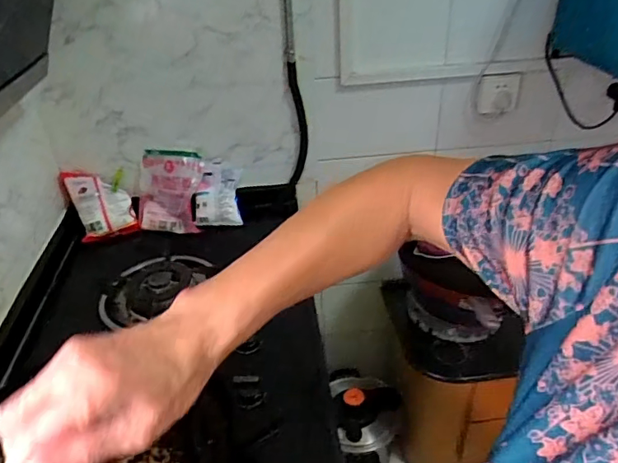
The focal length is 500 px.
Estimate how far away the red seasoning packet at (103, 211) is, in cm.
124.3
